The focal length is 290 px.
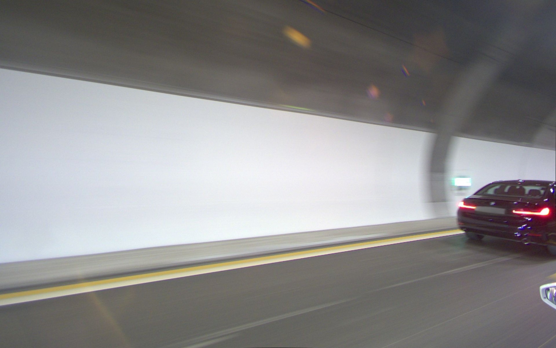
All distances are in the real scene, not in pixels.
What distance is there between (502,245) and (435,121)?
641 cm

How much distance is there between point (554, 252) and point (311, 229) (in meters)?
5.13

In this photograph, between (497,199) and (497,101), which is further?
(497,101)

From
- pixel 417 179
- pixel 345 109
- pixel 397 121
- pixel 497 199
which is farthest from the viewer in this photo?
pixel 417 179

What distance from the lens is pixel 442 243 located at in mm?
5967

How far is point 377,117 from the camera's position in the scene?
872cm

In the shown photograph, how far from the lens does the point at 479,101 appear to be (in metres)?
10.6

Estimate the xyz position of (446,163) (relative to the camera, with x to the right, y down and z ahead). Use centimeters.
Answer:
(651, -49, 1112)

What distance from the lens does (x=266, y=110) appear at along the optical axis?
270 inches

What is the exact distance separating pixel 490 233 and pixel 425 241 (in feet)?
5.61

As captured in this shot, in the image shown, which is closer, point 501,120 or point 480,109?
point 480,109

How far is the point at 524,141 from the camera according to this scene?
45.6 feet

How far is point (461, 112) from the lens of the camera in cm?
1045

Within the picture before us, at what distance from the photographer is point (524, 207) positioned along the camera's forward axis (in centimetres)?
495

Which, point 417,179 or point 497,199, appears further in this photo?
point 417,179

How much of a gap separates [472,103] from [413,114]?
2.98 metres

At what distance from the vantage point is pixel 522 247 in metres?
4.64

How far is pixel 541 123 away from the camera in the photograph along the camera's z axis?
13.7 metres

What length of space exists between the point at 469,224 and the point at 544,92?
1098cm

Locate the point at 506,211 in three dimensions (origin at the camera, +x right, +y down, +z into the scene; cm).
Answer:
(385, 58, 485)

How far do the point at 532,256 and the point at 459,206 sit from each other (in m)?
1.35

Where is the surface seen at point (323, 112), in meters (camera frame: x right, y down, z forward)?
(1.16, -1.65, 7.71)

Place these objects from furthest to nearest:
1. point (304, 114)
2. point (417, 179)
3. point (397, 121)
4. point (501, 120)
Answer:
point (501, 120)
point (417, 179)
point (397, 121)
point (304, 114)
